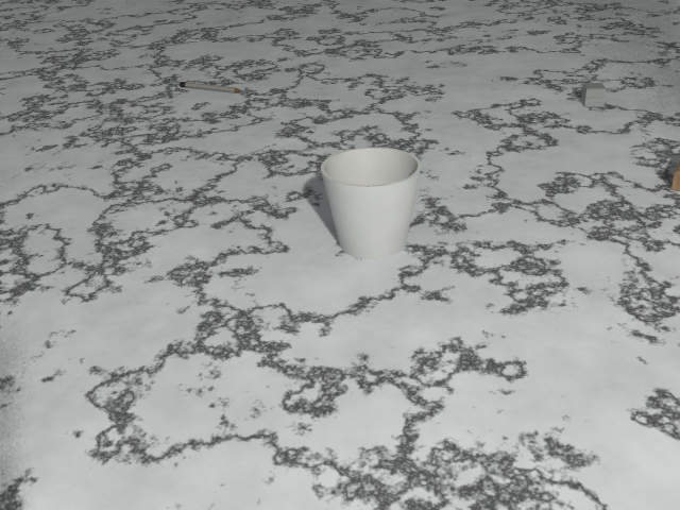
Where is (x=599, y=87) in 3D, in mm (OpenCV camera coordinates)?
(339, -219, 988)

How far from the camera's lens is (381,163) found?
2.309ft

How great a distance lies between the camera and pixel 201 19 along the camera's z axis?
1.566m

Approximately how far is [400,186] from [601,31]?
880 mm

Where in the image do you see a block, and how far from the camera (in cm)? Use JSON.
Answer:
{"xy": [593, 95], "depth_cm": 98.9}

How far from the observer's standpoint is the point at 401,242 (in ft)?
2.228

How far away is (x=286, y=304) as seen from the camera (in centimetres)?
61.9

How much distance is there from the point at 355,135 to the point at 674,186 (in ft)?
1.231

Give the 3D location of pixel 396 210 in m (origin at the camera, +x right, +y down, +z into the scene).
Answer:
(0.049, -0.038, 0.650)

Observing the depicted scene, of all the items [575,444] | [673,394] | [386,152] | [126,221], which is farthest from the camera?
[126,221]

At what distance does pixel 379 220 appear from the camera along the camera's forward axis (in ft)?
2.132

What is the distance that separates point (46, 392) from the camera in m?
0.535

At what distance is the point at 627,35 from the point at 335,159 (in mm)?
843

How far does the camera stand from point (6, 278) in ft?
2.218

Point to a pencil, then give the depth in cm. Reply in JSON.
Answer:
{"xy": [209, 87], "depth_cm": 113.1}

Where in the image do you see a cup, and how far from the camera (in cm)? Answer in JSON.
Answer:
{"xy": [372, 208], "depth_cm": 64.1}

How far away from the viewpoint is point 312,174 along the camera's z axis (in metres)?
0.846

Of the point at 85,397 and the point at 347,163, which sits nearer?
the point at 85,397

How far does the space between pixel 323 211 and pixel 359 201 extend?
5.12 inches

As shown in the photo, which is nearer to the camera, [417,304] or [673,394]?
[673,394]
